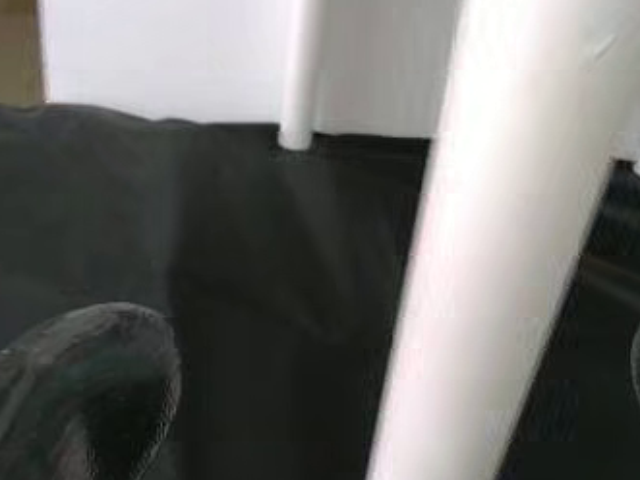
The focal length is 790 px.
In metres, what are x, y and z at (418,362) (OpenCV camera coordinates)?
(0.021, 0.026, 0.165)

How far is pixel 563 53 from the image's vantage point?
0.130m

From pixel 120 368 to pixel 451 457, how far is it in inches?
4.53

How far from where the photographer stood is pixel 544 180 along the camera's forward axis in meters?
0.142

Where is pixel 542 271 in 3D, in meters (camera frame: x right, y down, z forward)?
(0.044, 0.006, 0.154)

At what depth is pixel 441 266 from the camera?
153 millimetres

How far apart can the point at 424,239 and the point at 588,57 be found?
0.151 feet

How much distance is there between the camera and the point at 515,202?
0.143m

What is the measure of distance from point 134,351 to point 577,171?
0.091 meters

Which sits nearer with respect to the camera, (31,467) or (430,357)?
(31,467)

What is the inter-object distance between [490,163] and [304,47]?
20.63 inches

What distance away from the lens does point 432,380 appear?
0.166 m

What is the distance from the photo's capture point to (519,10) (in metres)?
0.127

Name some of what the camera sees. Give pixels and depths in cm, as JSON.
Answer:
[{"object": "leg", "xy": [523, 229], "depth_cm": 14.6}]

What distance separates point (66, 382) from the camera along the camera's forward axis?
0.242 feet

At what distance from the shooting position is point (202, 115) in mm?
679
